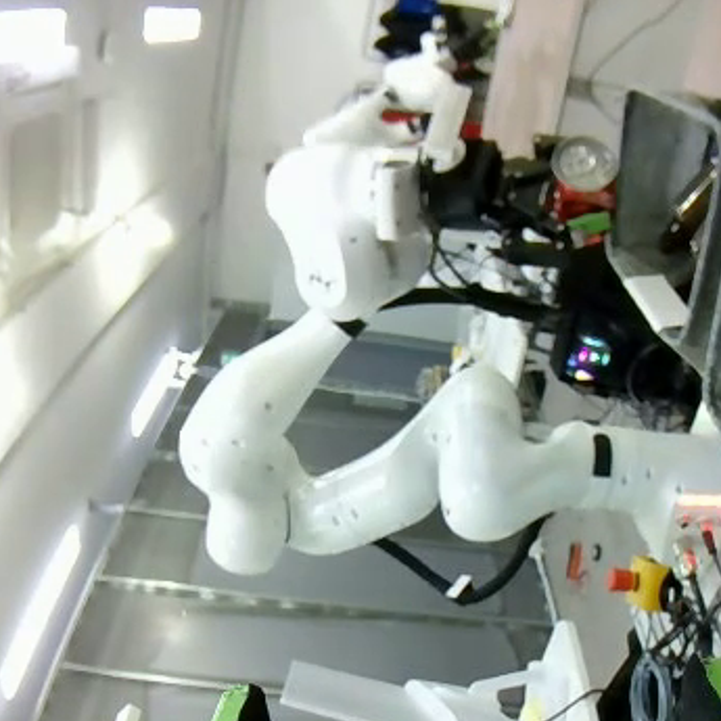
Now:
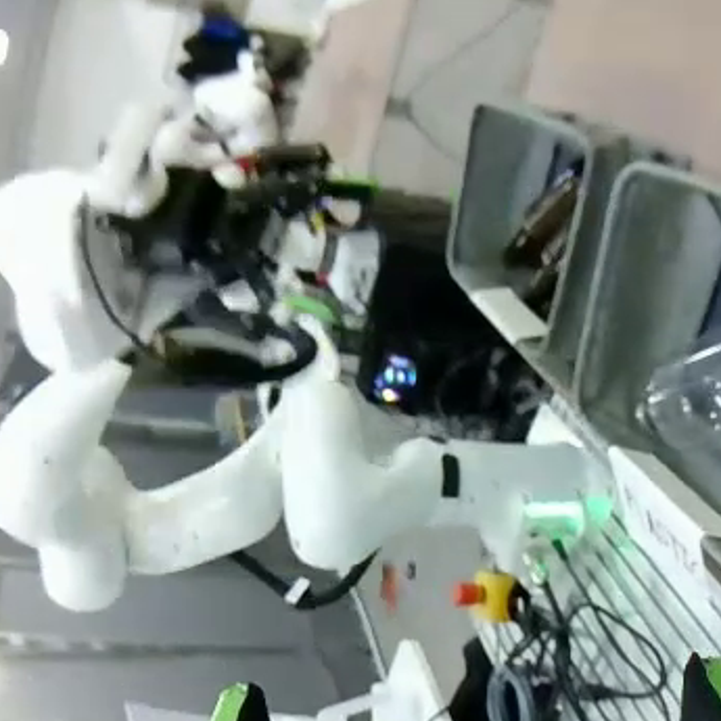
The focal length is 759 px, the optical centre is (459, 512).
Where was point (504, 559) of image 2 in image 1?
[656, 547]
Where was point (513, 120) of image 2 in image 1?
[662, 107]
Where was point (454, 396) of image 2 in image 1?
[645, 379]
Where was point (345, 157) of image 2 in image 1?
[531, 136]
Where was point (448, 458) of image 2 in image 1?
[600, 443]
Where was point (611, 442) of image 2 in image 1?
out of view
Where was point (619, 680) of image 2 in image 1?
out of view
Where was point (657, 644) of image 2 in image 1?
out of view
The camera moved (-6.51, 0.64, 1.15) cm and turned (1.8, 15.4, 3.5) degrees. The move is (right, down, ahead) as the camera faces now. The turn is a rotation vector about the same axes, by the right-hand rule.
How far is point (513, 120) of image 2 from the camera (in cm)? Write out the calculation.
Match in image 1: (662, 107)
Lens distortion: too large to triangulate
Depth by eye ~ 75.2 cm
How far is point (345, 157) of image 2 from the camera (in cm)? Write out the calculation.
Match in image 1: (531, 136)
Lens distortion: too large to triangulate
Depth by eye ~ 185.6 cm
